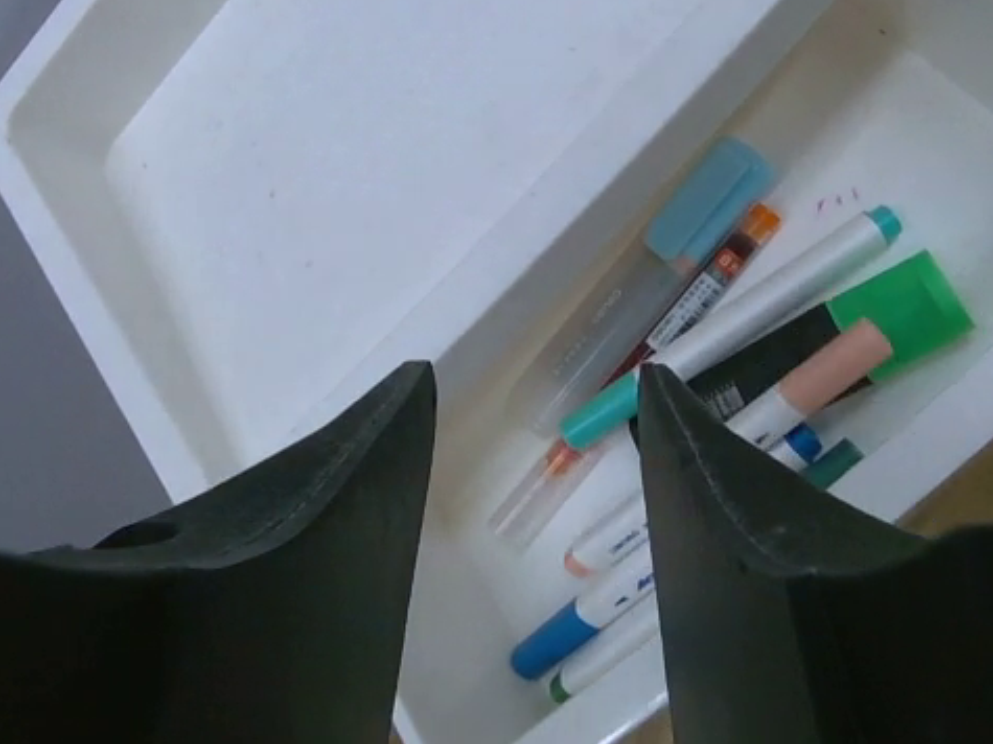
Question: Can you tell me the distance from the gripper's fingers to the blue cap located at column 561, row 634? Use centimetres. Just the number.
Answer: 14.6

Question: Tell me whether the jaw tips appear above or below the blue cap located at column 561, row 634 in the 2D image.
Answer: above

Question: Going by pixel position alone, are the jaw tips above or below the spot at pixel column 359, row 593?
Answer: above

